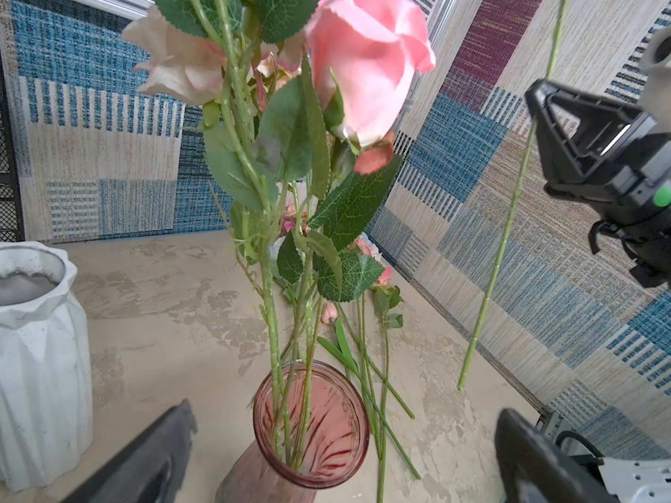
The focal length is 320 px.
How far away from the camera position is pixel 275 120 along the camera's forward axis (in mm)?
153

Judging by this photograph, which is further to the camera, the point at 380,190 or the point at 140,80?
the point at 140,80

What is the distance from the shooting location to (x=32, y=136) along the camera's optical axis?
1.575 feet

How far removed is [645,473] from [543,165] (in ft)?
1.274

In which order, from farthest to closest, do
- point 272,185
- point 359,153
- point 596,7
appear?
1. point 596,7
2. point 272,185
3. point 359,153

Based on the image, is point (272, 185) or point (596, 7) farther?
point (596, 7)

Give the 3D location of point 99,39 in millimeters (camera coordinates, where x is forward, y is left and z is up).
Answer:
(459, 339, 286)

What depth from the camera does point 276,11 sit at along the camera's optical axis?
0.141m

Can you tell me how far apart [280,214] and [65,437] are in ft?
1.054

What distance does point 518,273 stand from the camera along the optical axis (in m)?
0.731

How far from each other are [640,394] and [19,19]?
1.142 m

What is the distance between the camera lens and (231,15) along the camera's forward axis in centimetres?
14.6

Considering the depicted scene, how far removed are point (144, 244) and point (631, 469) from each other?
826 millimetres

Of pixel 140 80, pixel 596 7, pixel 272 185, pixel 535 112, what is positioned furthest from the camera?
pixel 596 7

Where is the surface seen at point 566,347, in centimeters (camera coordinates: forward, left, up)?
(68.1, -50.7, -19.7)

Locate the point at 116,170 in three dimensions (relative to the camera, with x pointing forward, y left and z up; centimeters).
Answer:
(57.7, 39.2, 13.6)

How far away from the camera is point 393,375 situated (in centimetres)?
61.2

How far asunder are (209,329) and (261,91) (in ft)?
1.508

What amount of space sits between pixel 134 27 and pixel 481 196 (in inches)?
29.97

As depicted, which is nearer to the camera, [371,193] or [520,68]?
[371,193]

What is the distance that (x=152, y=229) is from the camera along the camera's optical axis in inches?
26.75

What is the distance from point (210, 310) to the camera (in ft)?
1.872

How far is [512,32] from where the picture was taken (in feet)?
2.213
